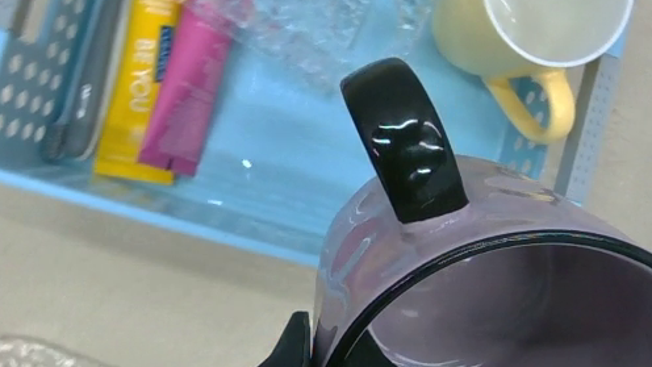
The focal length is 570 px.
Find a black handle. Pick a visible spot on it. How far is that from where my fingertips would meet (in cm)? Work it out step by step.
Where the fingertips would meet: pixel (329, 318), depth: about 14.6 cm
Black handle: pixel (388, 103), depth: about 11.1 cm
Ahead = object depth - fingertip depth = 11.1 - 14.6 = -3.5 cm
Right of the fingertips: about 1.2 cm
Down from the fingertips: about -5.0 cm
Distance = sqrt(ahead^2 + right^2 + down^2) = sqrt((-3.5)^2 + 1.2^2 + (-5.0)^2) = 6.2 cm
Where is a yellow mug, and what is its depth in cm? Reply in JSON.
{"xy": [531, 15], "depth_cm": 34.3}
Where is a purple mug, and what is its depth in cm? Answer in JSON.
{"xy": [493, 284], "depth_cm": 16.5}
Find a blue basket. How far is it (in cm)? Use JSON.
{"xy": [284, 169], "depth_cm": 35.1}
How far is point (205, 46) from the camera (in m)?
0.315
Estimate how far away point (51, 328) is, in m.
0.332
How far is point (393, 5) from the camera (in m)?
0.360
